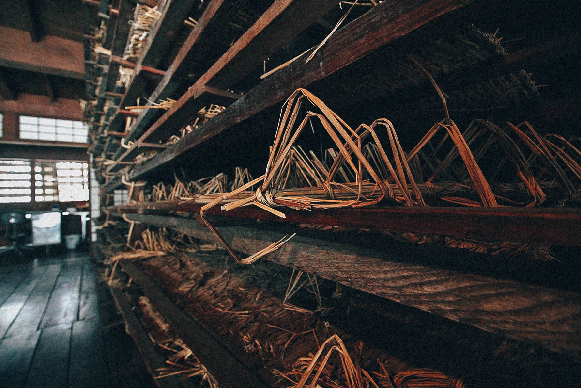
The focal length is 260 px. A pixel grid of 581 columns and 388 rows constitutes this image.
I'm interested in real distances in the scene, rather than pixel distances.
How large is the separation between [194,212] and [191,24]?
94cm

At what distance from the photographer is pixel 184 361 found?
1372 mm

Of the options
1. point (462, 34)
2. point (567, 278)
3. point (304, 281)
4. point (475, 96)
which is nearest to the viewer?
point (567, 278)

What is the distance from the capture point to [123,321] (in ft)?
9.16

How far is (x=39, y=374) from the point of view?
6.93 feet

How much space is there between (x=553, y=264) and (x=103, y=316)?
3942mm

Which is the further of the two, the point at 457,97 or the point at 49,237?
the point at 49,237

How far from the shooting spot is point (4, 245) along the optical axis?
23.3 feet

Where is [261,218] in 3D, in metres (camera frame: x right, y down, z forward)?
(-0.08, 0.06, 0.66)

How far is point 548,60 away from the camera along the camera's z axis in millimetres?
758

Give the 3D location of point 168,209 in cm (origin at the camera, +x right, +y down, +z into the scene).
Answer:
(-61, 8, 129)

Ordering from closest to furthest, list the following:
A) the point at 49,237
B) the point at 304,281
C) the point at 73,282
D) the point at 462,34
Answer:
the point at 462,34 < the point at 304,281 < the point at 73,282 < the point at 49,237

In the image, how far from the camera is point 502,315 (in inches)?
14.0

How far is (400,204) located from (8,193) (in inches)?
424

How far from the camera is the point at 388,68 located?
62 centimetres

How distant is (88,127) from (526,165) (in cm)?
794

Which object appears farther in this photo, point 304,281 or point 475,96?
point 304,281

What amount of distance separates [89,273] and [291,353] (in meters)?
5.86

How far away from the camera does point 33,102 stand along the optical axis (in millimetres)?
6793

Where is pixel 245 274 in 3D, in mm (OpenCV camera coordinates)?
(-333, 590, 1886)

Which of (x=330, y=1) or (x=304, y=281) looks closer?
(x=330, y=1)

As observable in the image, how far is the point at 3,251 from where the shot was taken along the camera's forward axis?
22.3 feet

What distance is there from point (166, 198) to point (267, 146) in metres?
1.78
